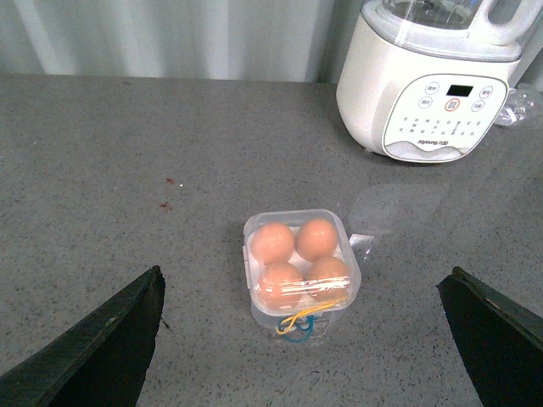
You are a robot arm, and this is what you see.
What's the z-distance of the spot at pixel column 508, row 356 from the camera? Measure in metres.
0.075 m
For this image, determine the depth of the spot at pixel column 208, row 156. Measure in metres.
0.490 m
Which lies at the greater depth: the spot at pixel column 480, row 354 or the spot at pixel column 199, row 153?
the spot at pixel column 199, row 153
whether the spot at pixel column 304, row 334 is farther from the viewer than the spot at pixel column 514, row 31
no
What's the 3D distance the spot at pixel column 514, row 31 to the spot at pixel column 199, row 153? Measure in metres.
0.438 m
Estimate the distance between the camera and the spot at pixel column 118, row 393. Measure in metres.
0.076 m
